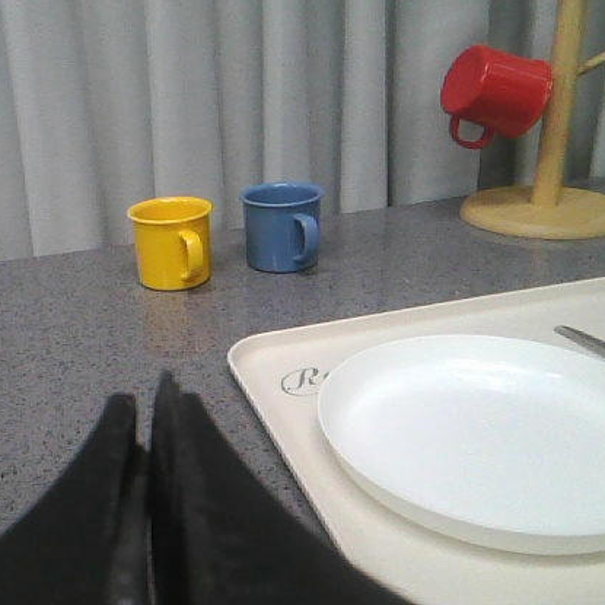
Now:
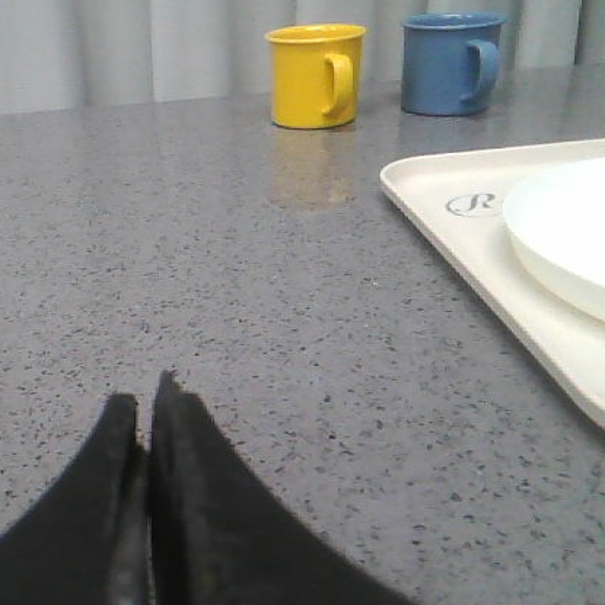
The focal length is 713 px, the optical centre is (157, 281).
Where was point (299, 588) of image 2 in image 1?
on the gripper
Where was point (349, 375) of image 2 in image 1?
hidden
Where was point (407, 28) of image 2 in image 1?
[245, 203]
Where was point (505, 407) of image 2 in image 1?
hidden
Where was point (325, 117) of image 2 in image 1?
[184, 281]
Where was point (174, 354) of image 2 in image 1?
hidden
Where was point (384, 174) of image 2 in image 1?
[230, 355]
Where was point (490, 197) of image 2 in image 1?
[315, 372]
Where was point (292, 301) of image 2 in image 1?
hidden
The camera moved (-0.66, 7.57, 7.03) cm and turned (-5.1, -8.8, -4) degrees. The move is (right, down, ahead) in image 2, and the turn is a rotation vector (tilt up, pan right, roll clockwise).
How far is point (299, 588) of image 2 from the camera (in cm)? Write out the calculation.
Match in image 1: it moves with the camera, so can't triangulate
Depth ≈ 6.5 cm
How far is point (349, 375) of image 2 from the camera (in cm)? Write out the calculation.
Match in image 1: hidden, so can't triangulate
Depth ≈ 25.7 cm
